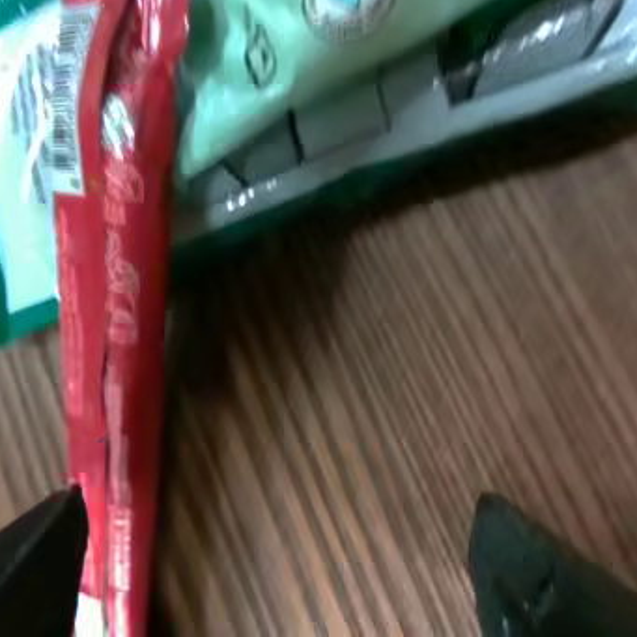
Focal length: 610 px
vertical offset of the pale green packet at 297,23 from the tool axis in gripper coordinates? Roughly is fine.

Up 0.07 m

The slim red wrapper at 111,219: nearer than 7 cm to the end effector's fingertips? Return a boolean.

True

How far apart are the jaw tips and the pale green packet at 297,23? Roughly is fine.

About 0.07 m

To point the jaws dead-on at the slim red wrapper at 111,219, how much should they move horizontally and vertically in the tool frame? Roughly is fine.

Left 0.03 m and up 0.04 m

